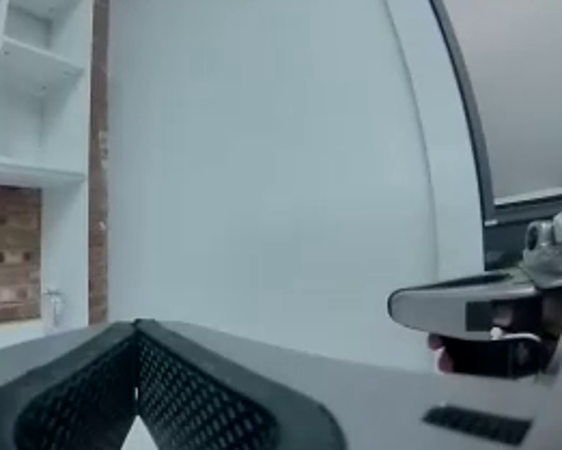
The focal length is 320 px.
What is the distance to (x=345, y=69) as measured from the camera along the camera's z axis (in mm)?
797

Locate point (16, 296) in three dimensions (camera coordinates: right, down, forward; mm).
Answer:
(-765, 267, 778)

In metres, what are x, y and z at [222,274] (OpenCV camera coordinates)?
(-0.158, 0.143, 0.947)

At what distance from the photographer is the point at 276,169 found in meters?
0.877

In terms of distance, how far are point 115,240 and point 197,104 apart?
1.945ft

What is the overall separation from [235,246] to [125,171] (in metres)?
0.514

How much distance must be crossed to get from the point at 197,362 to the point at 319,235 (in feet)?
2.517

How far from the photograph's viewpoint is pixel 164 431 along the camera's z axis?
9.7cm

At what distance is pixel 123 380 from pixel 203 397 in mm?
32

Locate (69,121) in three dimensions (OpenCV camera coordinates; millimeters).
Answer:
(-552, -273, 717)

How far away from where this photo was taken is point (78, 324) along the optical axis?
736 mm

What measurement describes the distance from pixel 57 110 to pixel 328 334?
0.956 meters

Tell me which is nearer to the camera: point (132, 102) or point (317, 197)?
point (317, 197)

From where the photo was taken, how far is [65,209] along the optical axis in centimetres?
74.5

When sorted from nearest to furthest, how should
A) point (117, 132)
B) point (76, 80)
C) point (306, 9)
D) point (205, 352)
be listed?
1. point (205, 352)
2. point (76, 80)
3. point (306, 9)
4. point (117, 132)

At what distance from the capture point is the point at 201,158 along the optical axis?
958 millimetres

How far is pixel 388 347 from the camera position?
798 mm

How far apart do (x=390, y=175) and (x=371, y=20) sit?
0.375 m

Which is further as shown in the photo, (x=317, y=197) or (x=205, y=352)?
(x=317, y=197)

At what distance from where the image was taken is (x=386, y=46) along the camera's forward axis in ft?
2.485

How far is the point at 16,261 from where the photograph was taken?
0.776 meters

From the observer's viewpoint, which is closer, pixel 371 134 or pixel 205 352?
pixel 205 352

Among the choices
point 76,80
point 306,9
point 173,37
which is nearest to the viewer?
point 76,80
